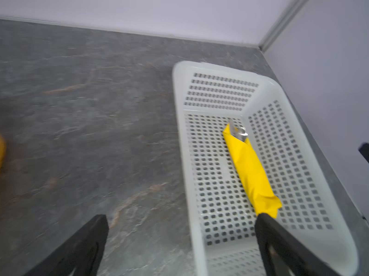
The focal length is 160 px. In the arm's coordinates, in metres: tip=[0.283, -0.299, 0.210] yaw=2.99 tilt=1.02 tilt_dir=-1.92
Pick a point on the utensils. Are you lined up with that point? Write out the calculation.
Utensils: at (239, 132)
Spot straight below the gripper: (141, 229)
Error right in the picture ≈ 0.223 m
Error up in the picture ≈ 0.201 m
Picture right, in the arm's axes = (cos(yaw), sin(yaw)) = (cos(2.99), sin(2.99)) = (-0.989, 0.151)
Picture up, in the arm's axes = (-sin(yaw), cos(yaw)) = (-0.151, -0.989)
Move = error right × picture right + error up × picture up = 0.223 × (-0.989, 0.151) + 0.201 × (-0.151, -0.989) = (-0.251, -0.165) m
New position = tip + move = (0.283, -0.299) + (-0.251, -0.165) = (0.032, -0.464) m
Length of the move = √((-0.251)² + (-0.165)²) = 0.300 m
Lined up (within 0.02 m)? 0.300 ≥ 0.02, so no
